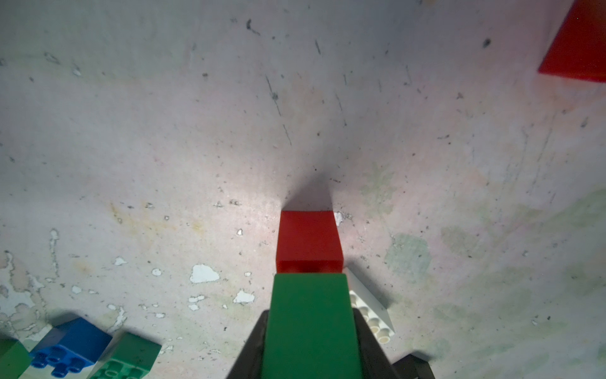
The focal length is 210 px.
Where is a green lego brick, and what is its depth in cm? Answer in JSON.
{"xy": [312, 348], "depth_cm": 6.7}
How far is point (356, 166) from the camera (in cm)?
11.8
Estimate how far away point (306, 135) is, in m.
0.109
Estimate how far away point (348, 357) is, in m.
0.066
